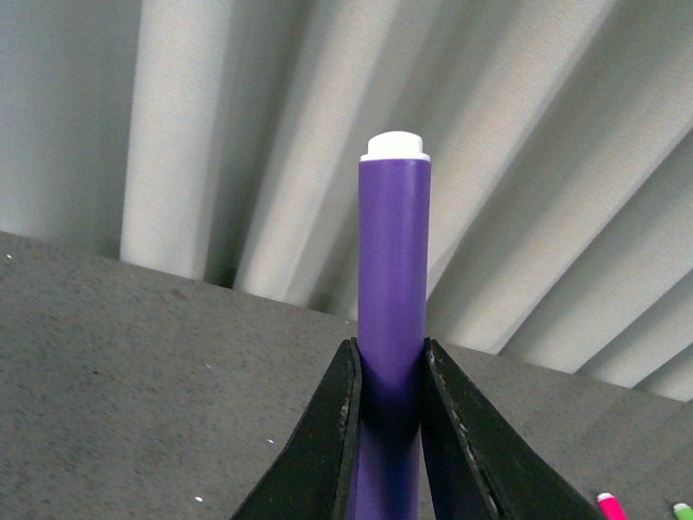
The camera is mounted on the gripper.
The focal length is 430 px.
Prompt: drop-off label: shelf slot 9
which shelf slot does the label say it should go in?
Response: the label says it should go in shelf slot 9.

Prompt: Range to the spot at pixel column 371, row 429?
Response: 8.9 cm

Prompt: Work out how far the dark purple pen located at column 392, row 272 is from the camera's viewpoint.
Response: 8.6 cm

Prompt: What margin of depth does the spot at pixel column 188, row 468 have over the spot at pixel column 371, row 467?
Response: 19.9 cm

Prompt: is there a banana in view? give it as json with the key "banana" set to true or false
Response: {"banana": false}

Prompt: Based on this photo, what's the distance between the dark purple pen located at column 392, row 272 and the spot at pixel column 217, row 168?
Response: 32.7 cm

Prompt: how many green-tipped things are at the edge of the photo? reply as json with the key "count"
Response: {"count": 1}

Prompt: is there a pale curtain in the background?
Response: yes, there's a pale curtain hanging in the background.

